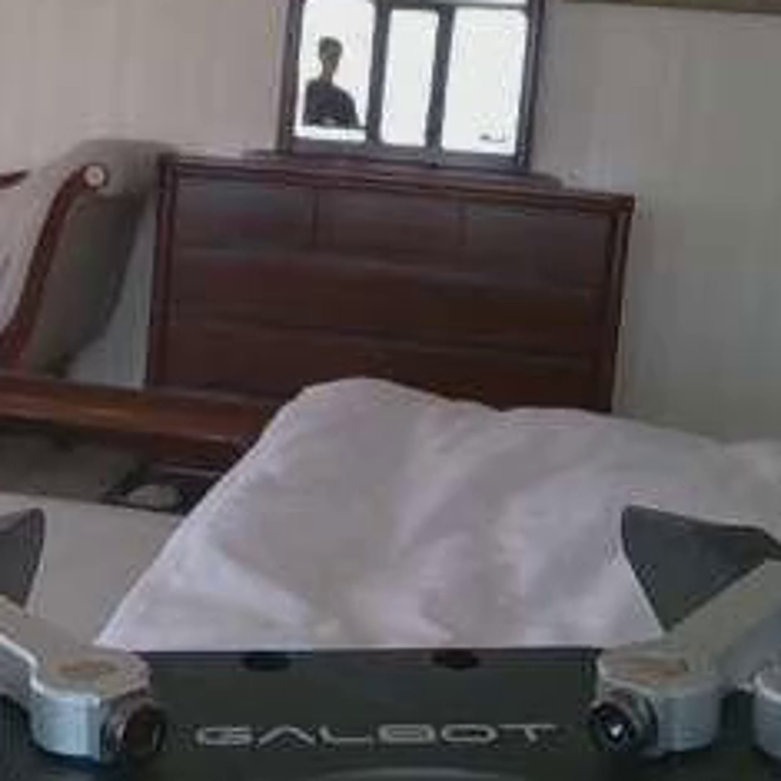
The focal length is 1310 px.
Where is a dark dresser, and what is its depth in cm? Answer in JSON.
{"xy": [307, 270], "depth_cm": 319.5}
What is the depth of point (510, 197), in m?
3.123
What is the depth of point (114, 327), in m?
3.636
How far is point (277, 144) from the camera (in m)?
3.610
